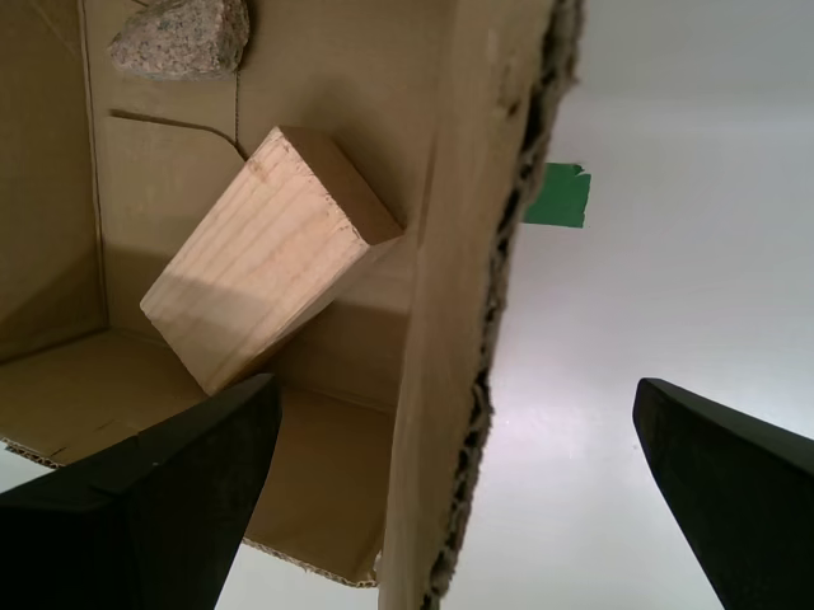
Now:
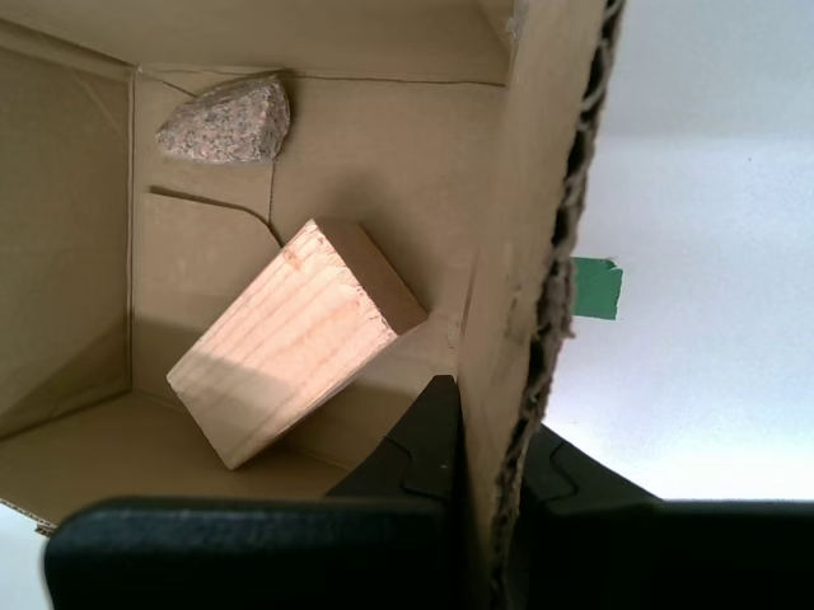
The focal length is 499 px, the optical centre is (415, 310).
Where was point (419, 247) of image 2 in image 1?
[390, 158]
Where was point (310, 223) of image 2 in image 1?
[275, 130]
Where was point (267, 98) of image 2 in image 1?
[222, 1]
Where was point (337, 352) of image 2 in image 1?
[309, 266]
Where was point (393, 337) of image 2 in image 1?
[365, 247]
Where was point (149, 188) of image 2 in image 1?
[109, 112]
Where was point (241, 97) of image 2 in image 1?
[193, 0]
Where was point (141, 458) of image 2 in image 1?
[119, 387]
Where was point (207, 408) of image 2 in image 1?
[183, 334]
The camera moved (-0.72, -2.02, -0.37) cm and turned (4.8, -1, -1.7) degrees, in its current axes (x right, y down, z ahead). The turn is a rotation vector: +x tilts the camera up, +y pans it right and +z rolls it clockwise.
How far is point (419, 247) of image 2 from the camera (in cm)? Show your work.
Match in image 1: (390, 158)
Lens distortion: small
Corrected for the turn = (390, 158) rotated by (-4.8, 1, 1.7) degrees = (403, 202)
Parallax in y = 202 − 247 = -45 px
Pixels from centre = 202 − 310 = -108 px
Depth = (focal length × move down − pixels from centre × move ahead) / parallax = (499 × (-2.02) − (-108) × (-0.37)) / (-45) = (-1007.98 − 39.96) / (-45) = -1047.94 / (-45) = 23.3 cm
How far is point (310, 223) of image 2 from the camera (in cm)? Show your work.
Match in image 1: (275, 130)
Lens distortion: small
Corrected for the turn = (275, 130) rotated by (-4.8, 1, 1.7) degrees = (293, 173)
Parallax in y = 173 − 223 = -50 px
Pixels from centre = 173 − 310 = -137 px
Depth = (focal length × move down − pixels from centre × move ahead) / parallax = (499 × (-2.02) − (-137) × (-0.37)) / (-50) = (-1007.98 − 50.69) / (-50) = -1058.67 / (-50) = 21.2 cm
